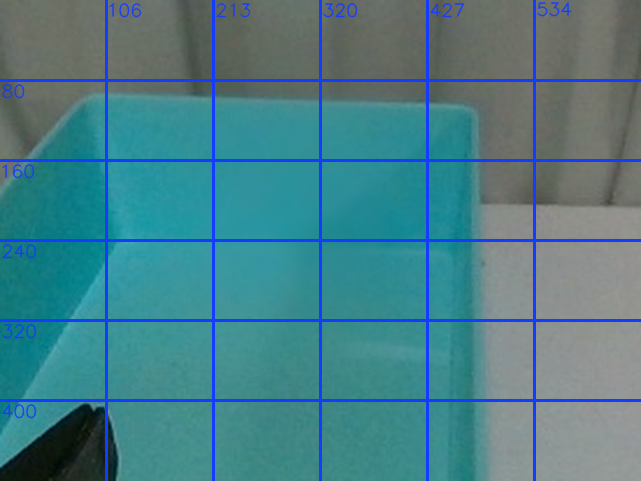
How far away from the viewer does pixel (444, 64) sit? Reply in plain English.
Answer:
Depth: 54.0 centimetres.
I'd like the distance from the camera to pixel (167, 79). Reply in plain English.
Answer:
Its depth is about 55.0 centimetres.
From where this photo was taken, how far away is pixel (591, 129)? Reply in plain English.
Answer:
Somewhere near 55.4 centimetres.
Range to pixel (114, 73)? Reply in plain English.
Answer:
54.8 centimetres, roughly.
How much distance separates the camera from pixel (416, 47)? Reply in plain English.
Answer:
About 54.0 centimetres.
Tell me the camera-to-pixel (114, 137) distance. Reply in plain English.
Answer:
55.5 centimetres from the camera.
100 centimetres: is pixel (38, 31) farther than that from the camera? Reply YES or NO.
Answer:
NO
